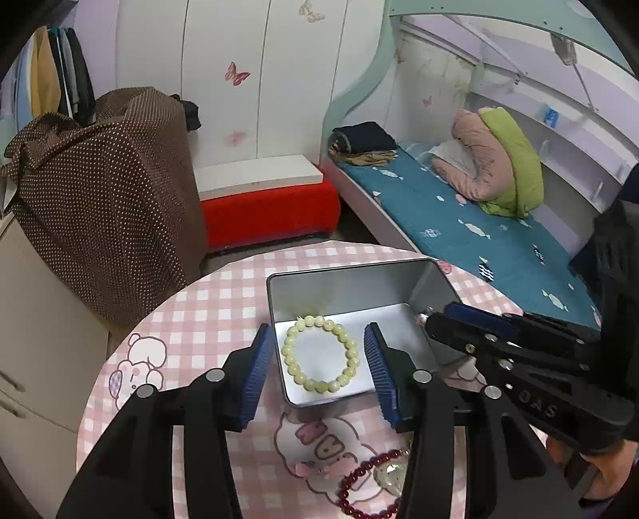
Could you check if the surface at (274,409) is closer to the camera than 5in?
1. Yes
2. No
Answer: 2
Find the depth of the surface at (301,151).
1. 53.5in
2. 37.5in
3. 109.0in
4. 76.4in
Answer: 1
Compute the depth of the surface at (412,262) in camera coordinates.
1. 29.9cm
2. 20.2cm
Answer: 2
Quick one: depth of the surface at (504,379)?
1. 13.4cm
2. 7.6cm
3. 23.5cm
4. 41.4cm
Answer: 2
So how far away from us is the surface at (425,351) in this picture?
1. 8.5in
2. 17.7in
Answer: 1
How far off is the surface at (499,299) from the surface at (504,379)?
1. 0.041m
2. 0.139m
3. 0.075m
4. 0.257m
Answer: 4
